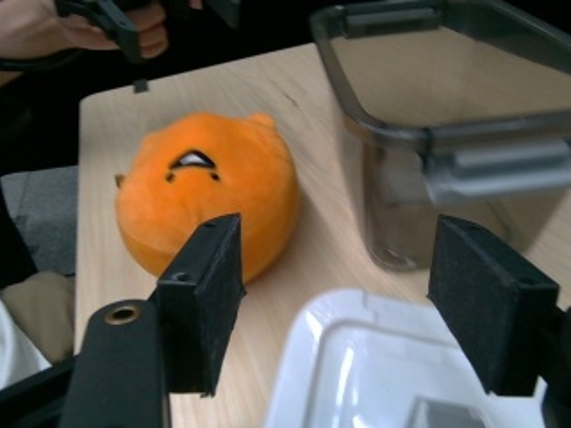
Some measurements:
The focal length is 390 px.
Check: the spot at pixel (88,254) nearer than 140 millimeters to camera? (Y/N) N.
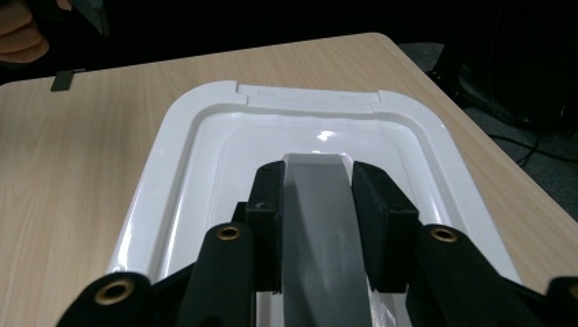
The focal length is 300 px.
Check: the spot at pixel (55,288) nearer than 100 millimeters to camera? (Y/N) N.
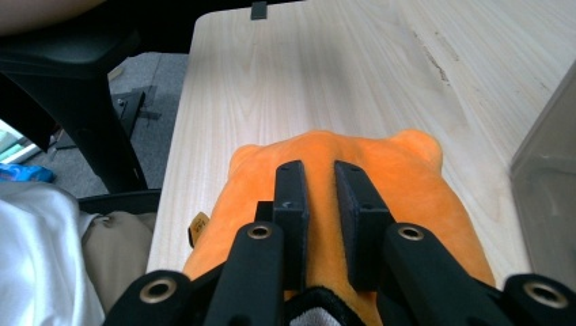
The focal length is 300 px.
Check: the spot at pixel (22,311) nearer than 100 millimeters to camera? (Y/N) N.
